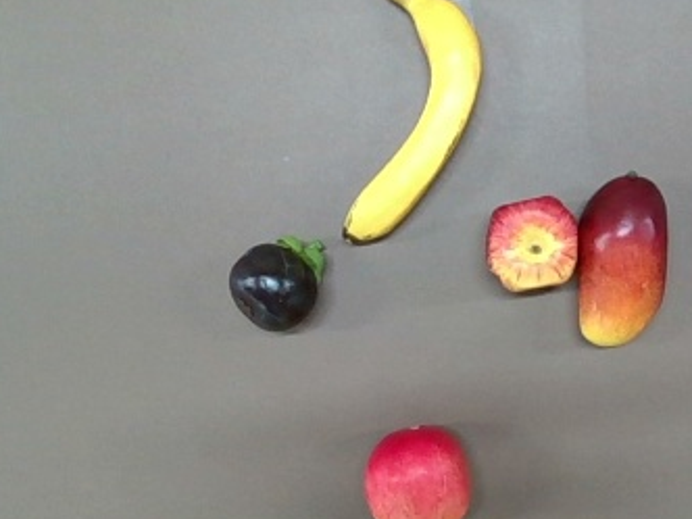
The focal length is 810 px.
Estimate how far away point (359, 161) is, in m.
0.600
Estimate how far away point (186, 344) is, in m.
0.611
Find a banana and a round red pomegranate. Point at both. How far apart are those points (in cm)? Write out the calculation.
Banana: pixel (449, 38), depth ~ 56.1 cm
Round red pomegranate: pixel (415, 478), depth ~ 56.0 cm
Gap across the image ~ 30.6 cm
Depth gap = 56.1 - 56.0 = 0.1 cm
Total distance = sqrt(gap across the image**2 + depth gap**2) = sqrt(30.6**2 + 0.1**2) = 30.6 cm
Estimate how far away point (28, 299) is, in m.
0.607
